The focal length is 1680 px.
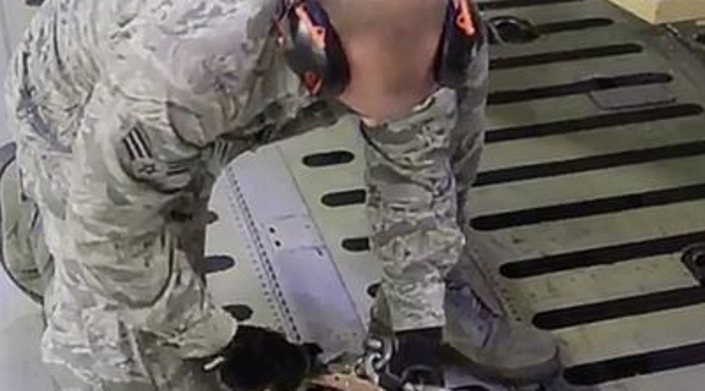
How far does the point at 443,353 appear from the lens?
2.41 meters

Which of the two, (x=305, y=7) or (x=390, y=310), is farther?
(x=390, y=310)

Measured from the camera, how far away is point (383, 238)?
2.17 metres

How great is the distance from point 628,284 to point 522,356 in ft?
0.98

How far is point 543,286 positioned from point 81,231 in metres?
0.85

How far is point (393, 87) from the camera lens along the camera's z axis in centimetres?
172

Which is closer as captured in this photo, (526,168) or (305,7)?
(305,7)

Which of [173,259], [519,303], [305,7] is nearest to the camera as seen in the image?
[305,7]

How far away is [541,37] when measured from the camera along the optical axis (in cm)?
335

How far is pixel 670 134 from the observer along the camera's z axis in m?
3.00

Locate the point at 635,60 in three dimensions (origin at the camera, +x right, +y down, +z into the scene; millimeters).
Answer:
(554, -264, 3256)

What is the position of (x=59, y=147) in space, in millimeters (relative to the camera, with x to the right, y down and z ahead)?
(-383, -64, 2213)

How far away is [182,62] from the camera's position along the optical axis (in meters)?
1.87

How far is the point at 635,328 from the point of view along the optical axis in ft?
8.16

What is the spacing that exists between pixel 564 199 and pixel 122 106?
3.60 ft

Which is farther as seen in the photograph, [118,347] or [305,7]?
[118,347]

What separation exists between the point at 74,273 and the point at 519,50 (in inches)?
55.2

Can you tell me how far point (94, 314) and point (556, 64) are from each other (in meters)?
1.37

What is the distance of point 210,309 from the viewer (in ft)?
6.86

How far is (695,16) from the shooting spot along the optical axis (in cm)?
202

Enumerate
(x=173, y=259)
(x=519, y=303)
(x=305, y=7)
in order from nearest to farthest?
(x=305, y=7), (x=173, y=259), (x=519, y=303)

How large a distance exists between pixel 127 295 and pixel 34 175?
11.1 inches

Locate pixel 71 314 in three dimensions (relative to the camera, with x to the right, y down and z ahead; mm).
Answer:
(-361, 152, 2187)
